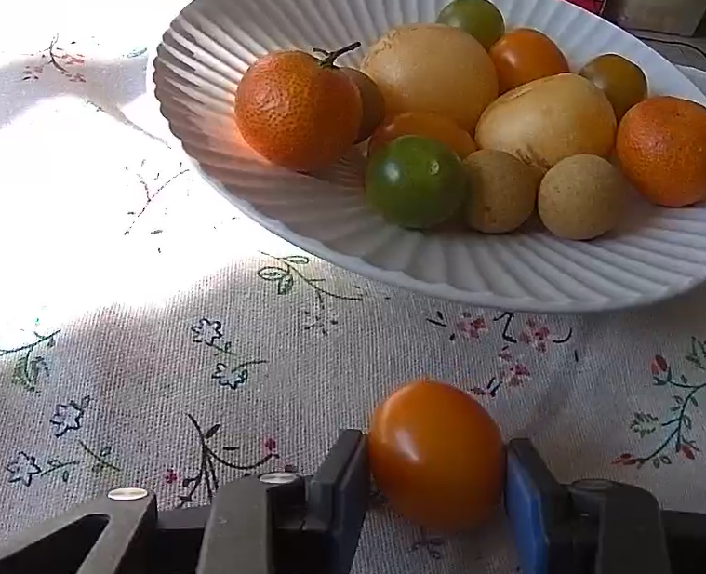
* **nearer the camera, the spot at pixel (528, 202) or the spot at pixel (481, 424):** The spot at pixel (481, 424).
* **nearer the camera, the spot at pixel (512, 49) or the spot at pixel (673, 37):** The spot at pixel (512, 49).
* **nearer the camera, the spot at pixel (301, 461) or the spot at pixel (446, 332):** The spot at pixel (301, 461).
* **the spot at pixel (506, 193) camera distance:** 19.5 cm.
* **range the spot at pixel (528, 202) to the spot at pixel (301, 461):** 9.9 cm.
